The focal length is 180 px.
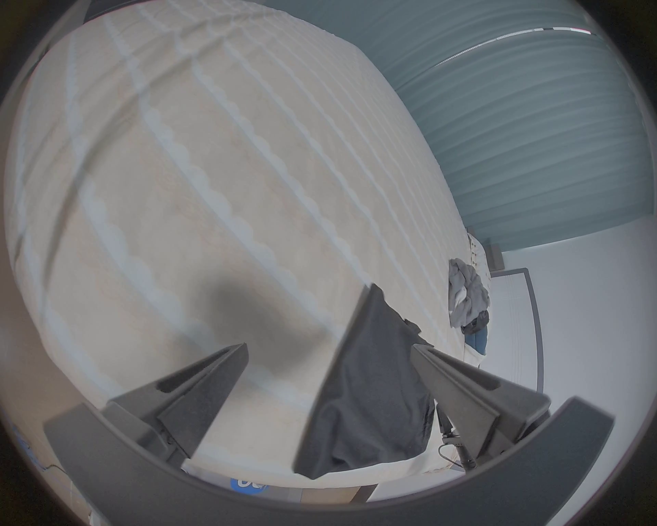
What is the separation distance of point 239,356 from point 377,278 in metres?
0.201

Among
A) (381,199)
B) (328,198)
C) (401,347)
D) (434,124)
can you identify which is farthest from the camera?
(434,124)

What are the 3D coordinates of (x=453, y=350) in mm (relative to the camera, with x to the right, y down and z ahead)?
(426, 295, 480)

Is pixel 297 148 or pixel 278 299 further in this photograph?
pixel 297 148

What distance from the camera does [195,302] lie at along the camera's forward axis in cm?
10.4

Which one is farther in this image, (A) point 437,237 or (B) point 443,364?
(A) point 437,237

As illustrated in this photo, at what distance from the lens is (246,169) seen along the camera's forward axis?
14.4 centimetres

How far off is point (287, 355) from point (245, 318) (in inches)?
1.98

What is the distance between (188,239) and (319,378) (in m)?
0.167

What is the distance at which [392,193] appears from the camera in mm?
325

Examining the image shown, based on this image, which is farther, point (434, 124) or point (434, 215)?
point (434, 124)

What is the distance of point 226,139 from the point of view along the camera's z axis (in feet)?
0.438

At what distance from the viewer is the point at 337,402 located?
0.492 feet

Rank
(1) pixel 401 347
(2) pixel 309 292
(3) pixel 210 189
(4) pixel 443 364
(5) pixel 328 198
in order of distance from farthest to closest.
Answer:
(1) pixel 401 347, (5) pixel 328 198, (2) pixel 309 292, (3) pixel 210 189, (4) pixel 443 364

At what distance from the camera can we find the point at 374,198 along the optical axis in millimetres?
274

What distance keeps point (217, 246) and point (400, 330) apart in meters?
0.248

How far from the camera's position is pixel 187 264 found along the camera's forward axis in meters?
0.104

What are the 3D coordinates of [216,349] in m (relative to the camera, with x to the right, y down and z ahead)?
(-0.079, 0.061, 0.106)

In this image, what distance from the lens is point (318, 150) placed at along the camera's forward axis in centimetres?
21.0

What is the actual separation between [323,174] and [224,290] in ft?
0.567

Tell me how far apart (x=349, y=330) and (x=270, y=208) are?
0.153m

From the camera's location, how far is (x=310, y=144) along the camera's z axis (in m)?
0.203

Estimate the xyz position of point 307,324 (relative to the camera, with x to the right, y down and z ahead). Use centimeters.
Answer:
(-1.9, 5.8, 16.0)
